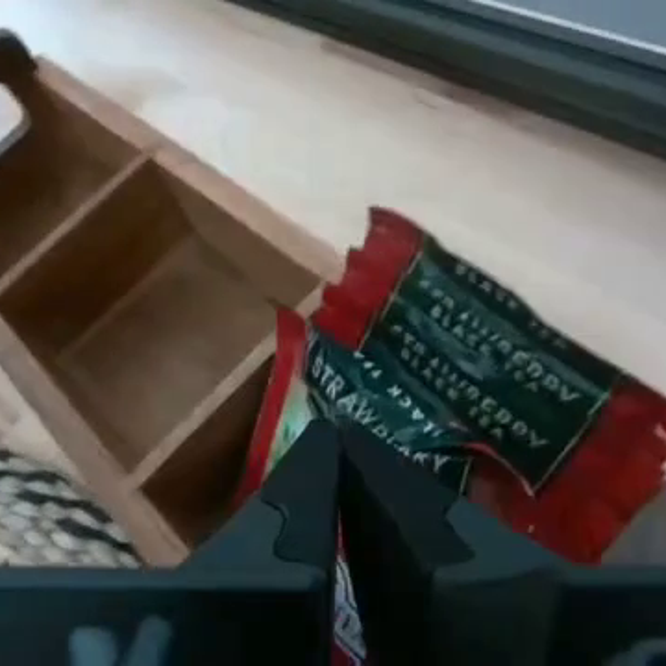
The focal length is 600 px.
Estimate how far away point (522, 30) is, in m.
0.21
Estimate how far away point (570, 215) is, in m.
0.18
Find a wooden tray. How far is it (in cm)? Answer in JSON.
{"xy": [117, 267], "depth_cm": 19.0}
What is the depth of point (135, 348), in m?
0.19
